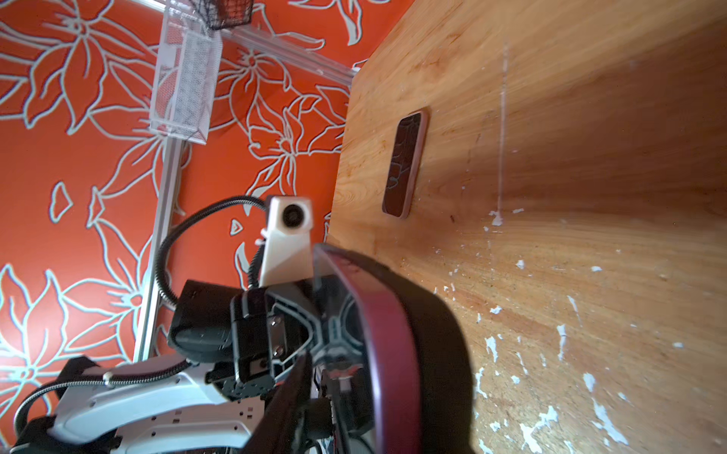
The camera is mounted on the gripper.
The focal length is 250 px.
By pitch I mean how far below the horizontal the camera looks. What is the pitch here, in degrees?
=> ~24 degrees
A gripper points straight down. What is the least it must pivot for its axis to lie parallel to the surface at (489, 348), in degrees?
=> ~90 degrees
